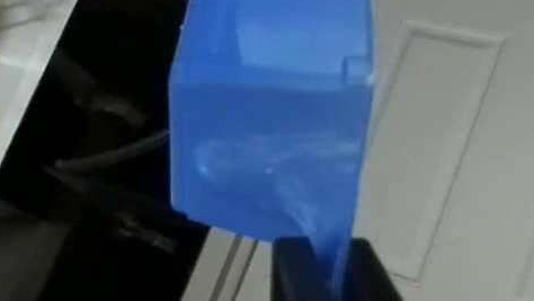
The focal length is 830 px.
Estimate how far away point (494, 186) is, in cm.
148.9
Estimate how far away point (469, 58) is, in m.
1.567
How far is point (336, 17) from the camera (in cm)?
16.7
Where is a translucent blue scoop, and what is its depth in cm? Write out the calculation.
Pixel: (269, 85)
Edges: (169, 87), (369, 118)
Apparent span = √((369 - 169)² + (118 - 87)²) = 202 px
Physical span ≈ 4.1 cm
Distance from the camera = focal length · physical span / apparent span = 830 · 4.1 / 202 = 16.8 cm
